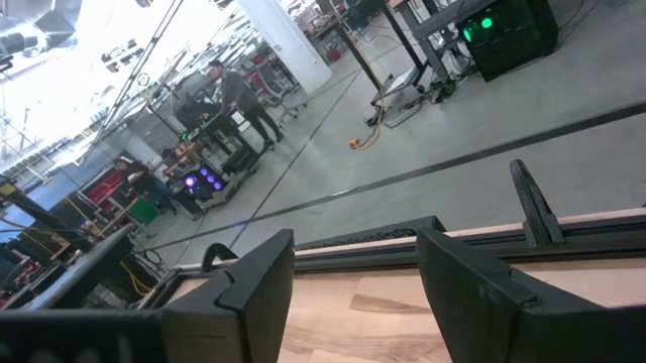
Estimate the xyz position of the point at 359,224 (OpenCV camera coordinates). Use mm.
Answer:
(232, 265, 2065)

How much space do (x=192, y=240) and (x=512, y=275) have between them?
4382 millimetres

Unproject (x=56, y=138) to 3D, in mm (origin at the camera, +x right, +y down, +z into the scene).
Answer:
(-3275, -537, 3947)

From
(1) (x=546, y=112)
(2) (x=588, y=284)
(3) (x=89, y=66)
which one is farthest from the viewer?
(3) (x=89, y=66)

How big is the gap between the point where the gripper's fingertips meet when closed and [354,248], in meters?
0.303

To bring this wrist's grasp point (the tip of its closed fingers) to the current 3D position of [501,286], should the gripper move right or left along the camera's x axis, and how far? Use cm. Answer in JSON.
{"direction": "right", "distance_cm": 2.5}

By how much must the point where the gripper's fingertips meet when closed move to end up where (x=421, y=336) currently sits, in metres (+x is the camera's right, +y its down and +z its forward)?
(0.072, 0.111, 0.164)

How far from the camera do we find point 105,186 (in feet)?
13.895

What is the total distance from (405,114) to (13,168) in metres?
4.423

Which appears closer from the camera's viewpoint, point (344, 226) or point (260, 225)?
point (344, 226)

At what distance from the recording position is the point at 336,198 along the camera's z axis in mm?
2544

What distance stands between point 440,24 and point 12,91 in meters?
4.377

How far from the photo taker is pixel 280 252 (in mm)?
87

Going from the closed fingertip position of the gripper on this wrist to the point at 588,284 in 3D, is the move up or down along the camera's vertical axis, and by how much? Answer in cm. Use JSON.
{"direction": "down", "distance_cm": 5.2}

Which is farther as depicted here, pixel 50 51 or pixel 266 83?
pixel 266 83

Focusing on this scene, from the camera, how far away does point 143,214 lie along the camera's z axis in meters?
4.453

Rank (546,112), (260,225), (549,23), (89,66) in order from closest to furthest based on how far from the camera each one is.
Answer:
(546,112) → (549,23) → (260,225) → (89,66)

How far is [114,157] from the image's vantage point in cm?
428.5

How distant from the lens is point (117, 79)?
4.222m

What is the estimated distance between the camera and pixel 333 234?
85.54 inches

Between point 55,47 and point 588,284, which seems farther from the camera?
point 55,47

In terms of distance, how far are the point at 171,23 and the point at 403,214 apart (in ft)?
14.065

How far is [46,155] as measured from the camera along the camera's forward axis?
153.79 inches

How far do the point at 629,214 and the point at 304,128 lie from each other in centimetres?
461.2

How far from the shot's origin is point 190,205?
14.997 feet

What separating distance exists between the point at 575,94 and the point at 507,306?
2.118 metres

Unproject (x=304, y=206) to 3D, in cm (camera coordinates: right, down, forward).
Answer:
(-16.2, 20.5, 281.6)
